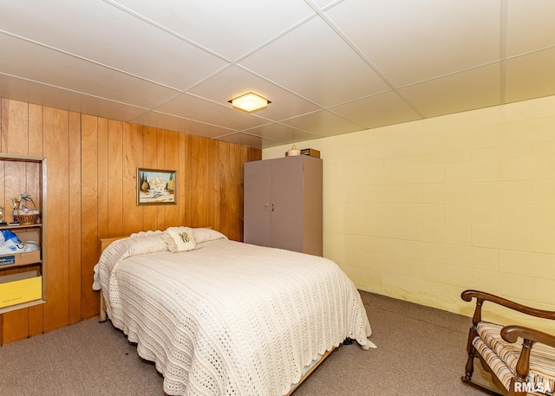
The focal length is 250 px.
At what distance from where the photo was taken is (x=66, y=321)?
2.77 meters

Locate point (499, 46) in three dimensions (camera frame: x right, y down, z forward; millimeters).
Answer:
(1451, -990, 1662)

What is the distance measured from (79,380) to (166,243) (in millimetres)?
1316

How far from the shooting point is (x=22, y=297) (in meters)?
2.47

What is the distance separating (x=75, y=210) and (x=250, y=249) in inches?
78.0

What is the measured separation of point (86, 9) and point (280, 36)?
3.38 feet

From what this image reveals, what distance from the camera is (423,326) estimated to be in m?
2.70

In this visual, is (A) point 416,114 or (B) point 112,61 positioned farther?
(A) point 416,114

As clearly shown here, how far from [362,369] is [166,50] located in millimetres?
2760

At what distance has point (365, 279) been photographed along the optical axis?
3.70m

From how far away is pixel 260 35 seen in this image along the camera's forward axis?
153cm

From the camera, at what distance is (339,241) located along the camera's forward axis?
13.0 feet

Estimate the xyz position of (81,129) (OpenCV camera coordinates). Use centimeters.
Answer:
(-219, -77, 286)

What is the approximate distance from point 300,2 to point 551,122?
277 centimetres

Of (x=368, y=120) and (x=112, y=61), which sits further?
(x=368, y=120)

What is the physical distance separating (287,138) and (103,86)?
8.35ft

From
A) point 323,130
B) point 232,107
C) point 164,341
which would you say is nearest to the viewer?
point 164,341

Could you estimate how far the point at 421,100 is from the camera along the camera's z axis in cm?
257

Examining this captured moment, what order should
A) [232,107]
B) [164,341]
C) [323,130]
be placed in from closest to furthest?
[164,341] → [232,107] → [323,130]

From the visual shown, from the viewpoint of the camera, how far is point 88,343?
94.7 inches

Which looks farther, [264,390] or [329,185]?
[329,185]

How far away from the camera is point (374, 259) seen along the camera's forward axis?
362cm

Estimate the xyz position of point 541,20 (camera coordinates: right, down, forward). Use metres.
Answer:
(1.48, -0.99, 1.42)
